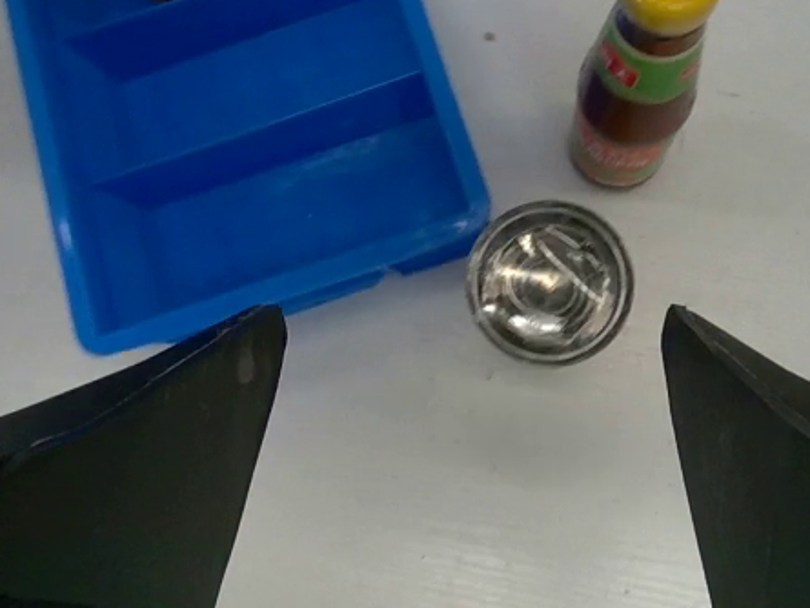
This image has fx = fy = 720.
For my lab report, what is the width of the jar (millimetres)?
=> 63 millimeters
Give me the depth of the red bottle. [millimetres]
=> 257 millimeters
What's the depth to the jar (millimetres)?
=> 266 millimeters
